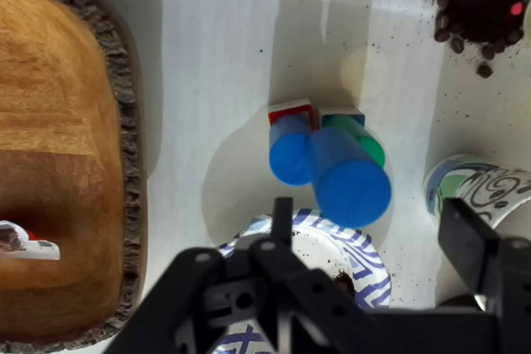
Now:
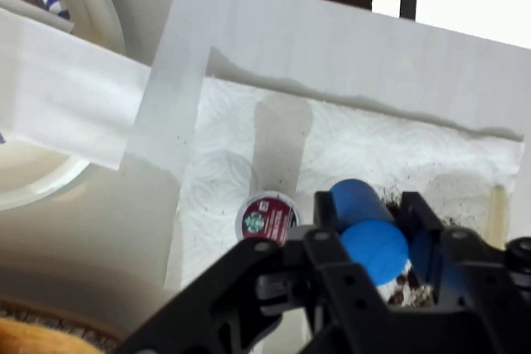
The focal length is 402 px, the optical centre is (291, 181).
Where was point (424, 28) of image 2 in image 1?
out of view
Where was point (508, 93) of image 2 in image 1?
out of view
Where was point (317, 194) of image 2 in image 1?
moved
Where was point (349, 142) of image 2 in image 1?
out of view
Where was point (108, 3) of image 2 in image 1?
out of view
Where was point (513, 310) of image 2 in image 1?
on the gripper
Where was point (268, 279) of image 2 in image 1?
on the gripper
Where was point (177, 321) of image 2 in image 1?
on the gripper
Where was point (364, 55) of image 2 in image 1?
out of view
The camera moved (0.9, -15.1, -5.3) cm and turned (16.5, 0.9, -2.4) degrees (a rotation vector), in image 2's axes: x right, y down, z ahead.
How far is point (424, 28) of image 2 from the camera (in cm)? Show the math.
Same point in image 1: out of view, so can't triangulate
Depth ≈ 34.1 cm
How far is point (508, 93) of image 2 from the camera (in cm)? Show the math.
Same point in image 1: out of view, so can't triangulate
Depth ≈ 34.9 cm
